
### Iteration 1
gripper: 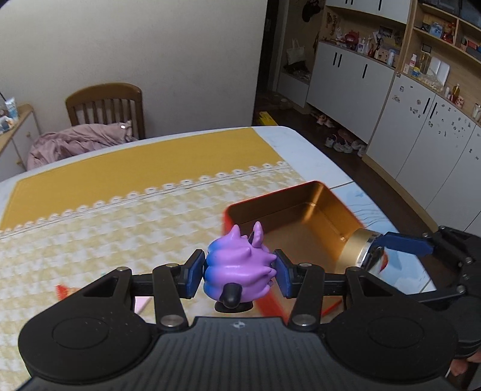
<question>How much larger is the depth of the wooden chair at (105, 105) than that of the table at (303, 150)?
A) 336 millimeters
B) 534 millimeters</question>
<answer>A</answer>

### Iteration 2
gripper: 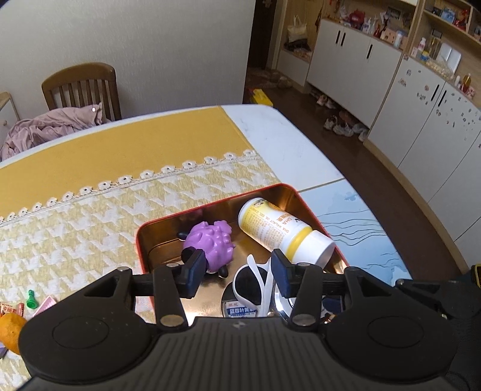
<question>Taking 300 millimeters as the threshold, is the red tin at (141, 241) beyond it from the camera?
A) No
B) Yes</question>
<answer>A</answer>
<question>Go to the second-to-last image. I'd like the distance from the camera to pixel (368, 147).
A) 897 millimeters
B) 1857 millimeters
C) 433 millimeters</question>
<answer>B</answer>
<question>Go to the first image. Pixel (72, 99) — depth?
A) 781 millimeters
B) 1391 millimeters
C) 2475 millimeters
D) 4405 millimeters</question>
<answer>A</answer>
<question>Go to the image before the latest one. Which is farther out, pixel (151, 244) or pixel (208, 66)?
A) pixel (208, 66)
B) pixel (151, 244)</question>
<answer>A</answer>
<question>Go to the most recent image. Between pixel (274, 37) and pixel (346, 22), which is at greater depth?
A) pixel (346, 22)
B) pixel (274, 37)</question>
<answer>B</answer>
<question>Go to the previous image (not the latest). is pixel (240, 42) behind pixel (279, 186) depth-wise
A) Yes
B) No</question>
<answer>A</answer>
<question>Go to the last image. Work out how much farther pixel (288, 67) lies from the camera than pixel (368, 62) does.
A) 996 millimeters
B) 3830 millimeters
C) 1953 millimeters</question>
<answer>A</answer>
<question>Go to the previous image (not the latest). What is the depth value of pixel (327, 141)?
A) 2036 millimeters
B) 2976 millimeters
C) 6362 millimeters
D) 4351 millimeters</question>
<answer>A</answer>
